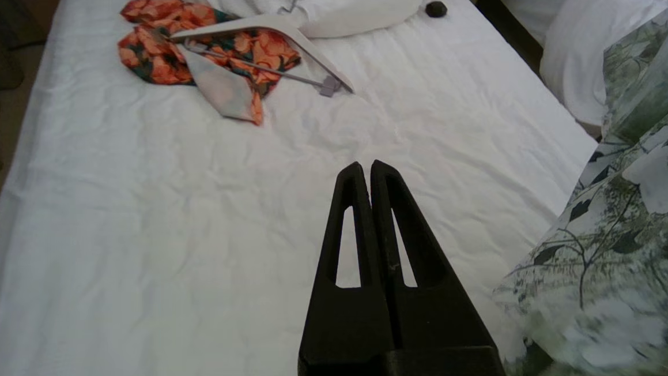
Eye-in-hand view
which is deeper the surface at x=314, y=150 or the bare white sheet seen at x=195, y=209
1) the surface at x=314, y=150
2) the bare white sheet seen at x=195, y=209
1
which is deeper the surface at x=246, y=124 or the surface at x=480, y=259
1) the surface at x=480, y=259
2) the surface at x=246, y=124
2
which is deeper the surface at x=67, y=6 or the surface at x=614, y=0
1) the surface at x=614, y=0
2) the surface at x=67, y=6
1
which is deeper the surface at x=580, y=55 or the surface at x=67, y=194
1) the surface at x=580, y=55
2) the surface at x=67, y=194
1
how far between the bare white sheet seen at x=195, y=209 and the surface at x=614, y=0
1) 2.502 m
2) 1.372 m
2
